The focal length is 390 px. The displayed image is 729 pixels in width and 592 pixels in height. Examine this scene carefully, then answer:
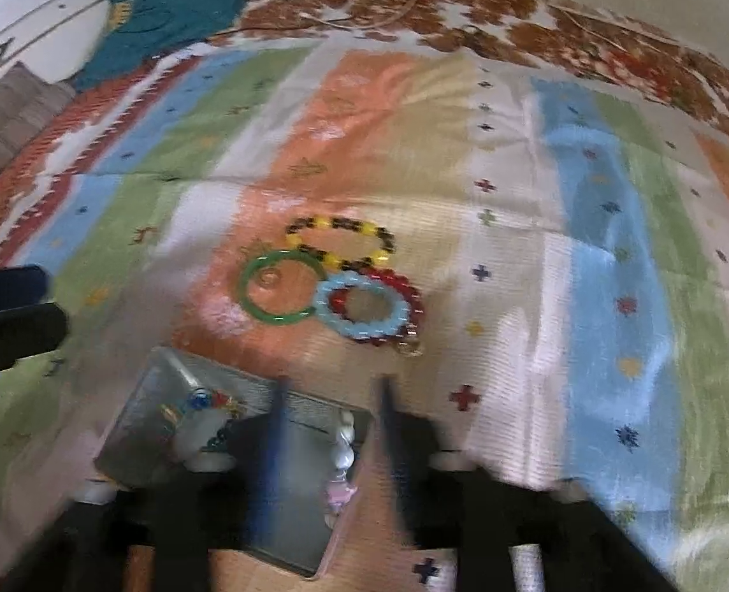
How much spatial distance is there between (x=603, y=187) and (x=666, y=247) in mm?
100

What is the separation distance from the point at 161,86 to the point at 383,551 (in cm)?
74.4

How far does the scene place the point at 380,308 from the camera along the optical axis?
0.992ft

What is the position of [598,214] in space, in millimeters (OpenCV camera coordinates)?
(241, -83, 346)

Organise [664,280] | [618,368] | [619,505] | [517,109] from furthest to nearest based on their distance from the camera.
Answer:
[517,109]
[664,280]
[618,368]
[619,505]

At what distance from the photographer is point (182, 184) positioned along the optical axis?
1.221 ft

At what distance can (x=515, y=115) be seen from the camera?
0.452m

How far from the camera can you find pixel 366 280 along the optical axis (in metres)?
0.308

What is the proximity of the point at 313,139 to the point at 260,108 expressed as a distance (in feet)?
0.385

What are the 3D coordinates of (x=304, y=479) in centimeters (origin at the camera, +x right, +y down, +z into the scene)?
(-3.6, 11.3, 22.1)

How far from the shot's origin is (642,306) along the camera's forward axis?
0.289 m

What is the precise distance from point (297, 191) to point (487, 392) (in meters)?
0.257

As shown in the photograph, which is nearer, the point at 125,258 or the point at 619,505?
the point at 619,505

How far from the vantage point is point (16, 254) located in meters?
0.345

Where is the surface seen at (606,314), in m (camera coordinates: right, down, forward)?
(0.206, 0.015, 0.287)

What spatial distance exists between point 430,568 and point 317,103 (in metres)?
0.511

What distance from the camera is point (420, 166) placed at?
390mm

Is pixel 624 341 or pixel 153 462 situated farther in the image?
pixel 624 341

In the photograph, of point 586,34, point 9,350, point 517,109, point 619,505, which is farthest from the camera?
point 586,34

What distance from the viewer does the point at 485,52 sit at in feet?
1.925

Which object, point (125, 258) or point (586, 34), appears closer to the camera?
point (125, 258)

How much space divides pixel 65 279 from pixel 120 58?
648 mm

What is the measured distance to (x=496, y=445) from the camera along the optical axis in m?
0.230
